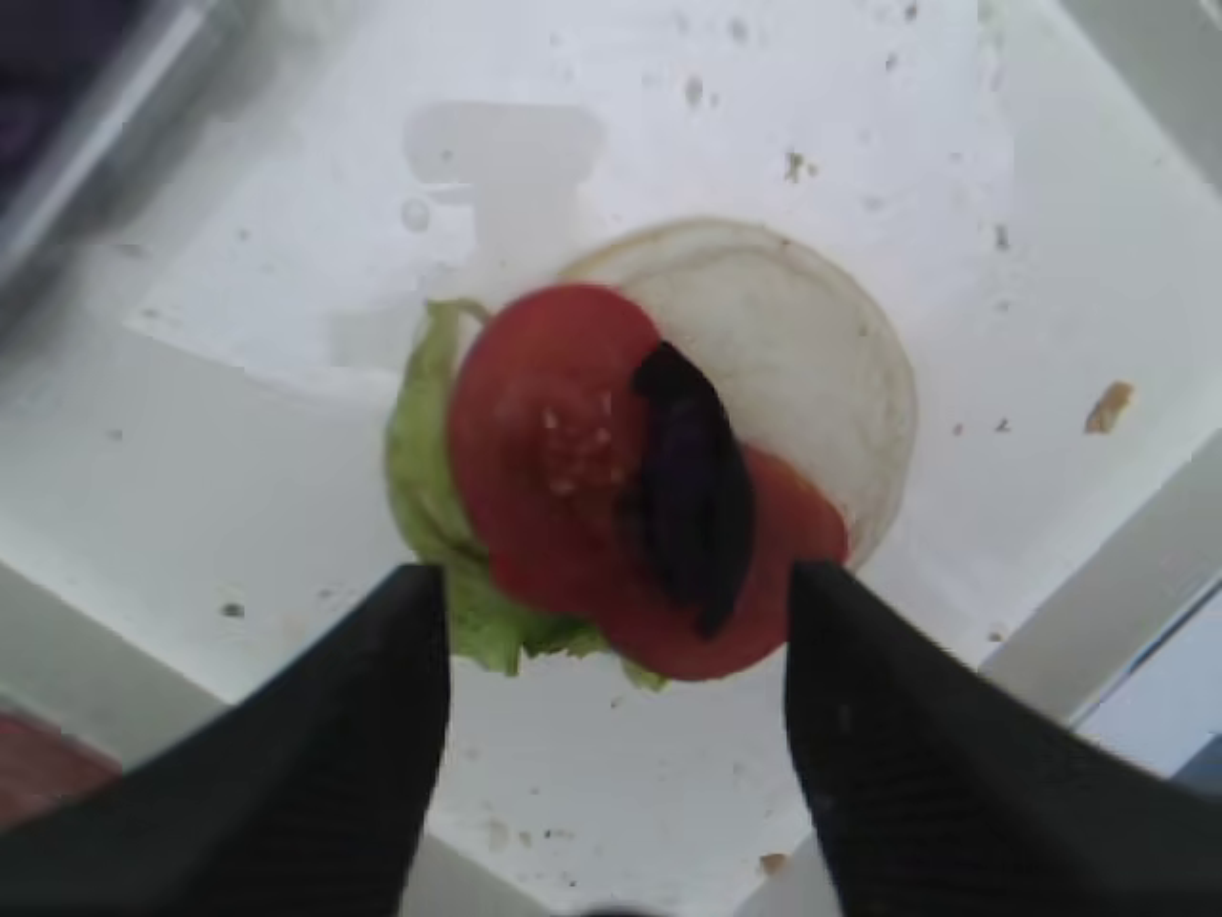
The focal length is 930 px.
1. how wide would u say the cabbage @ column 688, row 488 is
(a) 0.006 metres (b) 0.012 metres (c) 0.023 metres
c
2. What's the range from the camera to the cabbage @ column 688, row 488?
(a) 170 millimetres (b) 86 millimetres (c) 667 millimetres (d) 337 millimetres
a
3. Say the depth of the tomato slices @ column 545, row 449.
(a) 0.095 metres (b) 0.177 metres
b
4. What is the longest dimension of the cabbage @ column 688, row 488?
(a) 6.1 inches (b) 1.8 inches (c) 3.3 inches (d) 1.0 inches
b
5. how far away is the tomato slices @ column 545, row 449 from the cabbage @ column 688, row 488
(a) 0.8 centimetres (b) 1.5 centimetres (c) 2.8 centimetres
c
